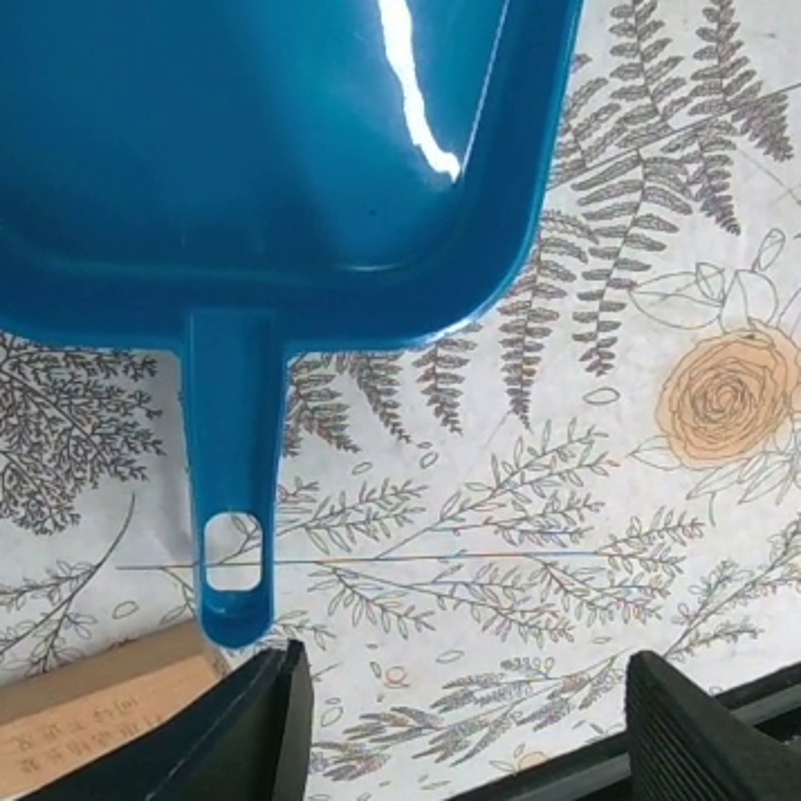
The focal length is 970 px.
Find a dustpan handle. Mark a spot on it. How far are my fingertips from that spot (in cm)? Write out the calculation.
Where the fingertips would meet: pixel (461, 659), depth ≈ 14.9 cm
Dustpan handle: pixel (236, 353), depth ≈ 19.1 cm
Forward = object depth - fingertip depth = 19.1 - 14.9 = 4.2 cm
Right of the fingertips ≈ -4.5 cm
Down from the fingertips ≈ -5.5 cm
Distance = sqrt(forward^2 + right^2 + down^2) = sqrt(4.2^2 + (-4.5)^2 + (-5.5)^2) = 8.3 cm
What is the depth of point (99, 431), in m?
0.22
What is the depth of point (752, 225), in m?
0.23
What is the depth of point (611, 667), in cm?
30.4
